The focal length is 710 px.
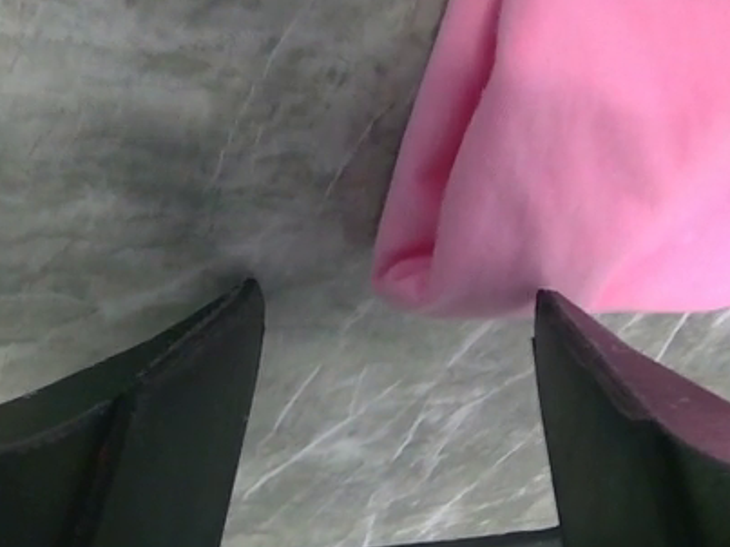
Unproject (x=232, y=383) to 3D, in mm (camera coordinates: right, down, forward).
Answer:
(-23, 19, 131)

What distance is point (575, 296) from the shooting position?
163mm

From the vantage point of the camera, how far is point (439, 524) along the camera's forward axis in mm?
245

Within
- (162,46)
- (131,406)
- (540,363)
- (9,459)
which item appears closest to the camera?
(9,459)

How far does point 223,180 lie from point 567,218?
0.231 feet

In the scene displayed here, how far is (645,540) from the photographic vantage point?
0.07 metres

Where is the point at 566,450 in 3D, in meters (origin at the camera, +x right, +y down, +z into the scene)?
(0.032, 0.028, 0.114)

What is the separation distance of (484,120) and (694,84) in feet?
0.16

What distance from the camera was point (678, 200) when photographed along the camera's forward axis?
0.508 ft

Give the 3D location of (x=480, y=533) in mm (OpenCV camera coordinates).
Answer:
(42, 93, 259)

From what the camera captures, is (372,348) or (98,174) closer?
(98,174)

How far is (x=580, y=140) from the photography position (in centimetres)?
13.6

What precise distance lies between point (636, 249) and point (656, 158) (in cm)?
2.3

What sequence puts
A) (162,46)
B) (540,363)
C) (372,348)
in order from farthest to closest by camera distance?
(372,348) > (540,363) > (162,46)

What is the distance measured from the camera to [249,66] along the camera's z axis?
122 mm

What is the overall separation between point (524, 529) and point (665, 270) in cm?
13.7

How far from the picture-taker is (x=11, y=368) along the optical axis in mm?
147

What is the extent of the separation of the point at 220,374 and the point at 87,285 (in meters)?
0.04

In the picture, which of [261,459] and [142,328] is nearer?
[142,328]

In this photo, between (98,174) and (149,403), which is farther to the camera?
(98,174)

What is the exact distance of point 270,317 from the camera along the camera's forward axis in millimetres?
161

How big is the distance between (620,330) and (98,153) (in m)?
0.15

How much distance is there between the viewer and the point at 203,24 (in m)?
0.12
